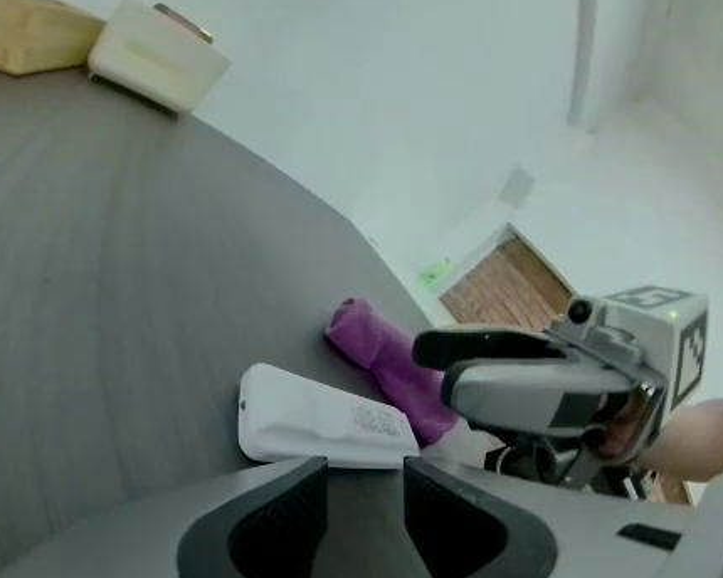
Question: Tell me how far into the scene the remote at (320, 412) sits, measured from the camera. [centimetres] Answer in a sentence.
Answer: The remote at (320, 412) lies at roughly 12.8 cm from the camera.

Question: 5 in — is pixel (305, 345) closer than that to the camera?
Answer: no

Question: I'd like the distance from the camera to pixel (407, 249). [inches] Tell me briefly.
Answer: Pixel (407, 249) lies at roughly 51.2 in from the camera.

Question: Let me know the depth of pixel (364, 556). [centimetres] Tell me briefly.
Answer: The distance between the lens and pixel (364, 556) is 8.4 cm.

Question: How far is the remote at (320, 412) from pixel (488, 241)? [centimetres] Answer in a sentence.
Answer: In the real scene, the remote at (320, 412) and pixel (488, 241) are separated by 157.6 cm, point to point.

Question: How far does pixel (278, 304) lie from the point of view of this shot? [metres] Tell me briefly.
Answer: Pixel (278, 304) appears at a camera distance of 0.203 m.

